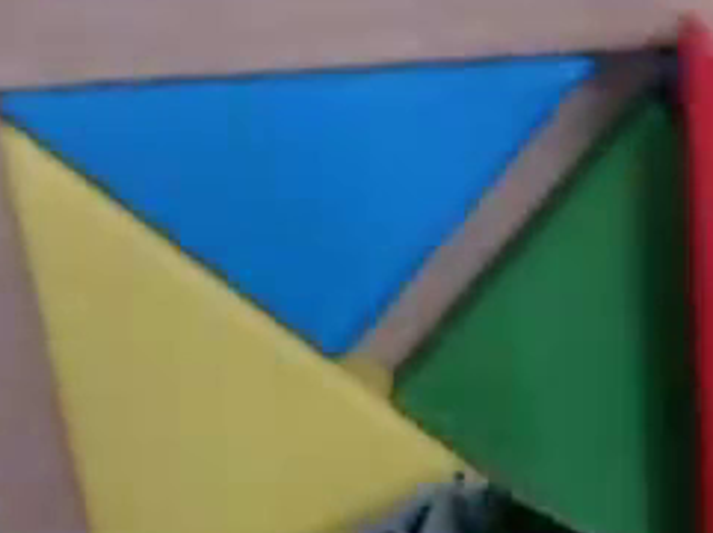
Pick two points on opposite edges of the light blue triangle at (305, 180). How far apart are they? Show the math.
Actual size ~ 2.6 cm
Edge pixels: (299, 71), (316, 346)
Size in the image = sqrt((316 - 299)**2 + (346 - 71)**2) = 276 px
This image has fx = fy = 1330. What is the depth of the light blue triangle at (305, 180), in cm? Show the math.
Distance = focal length * actual size / size in the image = 1330 * 2.6 / 276 = 12.5 cm
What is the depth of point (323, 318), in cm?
12.8
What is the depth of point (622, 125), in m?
0.12
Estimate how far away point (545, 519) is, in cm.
12.0
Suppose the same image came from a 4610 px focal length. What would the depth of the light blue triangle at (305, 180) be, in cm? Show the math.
Distance = focal length * actual size / size in the image = 4610 * 2.6 / 276 = 43.4 cm
